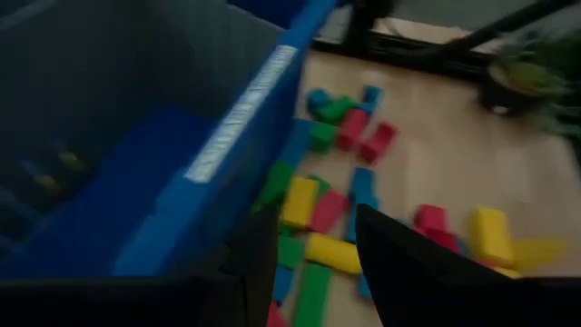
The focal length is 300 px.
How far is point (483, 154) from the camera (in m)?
0.440
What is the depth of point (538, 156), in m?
0.443
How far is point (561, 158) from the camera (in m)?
0.444
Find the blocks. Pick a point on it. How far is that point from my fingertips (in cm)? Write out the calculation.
Where the fingertips would meet: at (319, 217), depth ≈ 11.0 cm
Blocks: at (331, 254), depth ≈ 30.9 cm
Forward = object depth - fingertip depth = 30.9 - 11.0 = 19.9 cm
Right of the fingertips ≈ 3.1 cm
Down from the fingertips ≈ 7.4 cm
Distance = √(forward² + right² + down²) = √(19.9² + 3.1² + 7.4²) = 21.5 cm
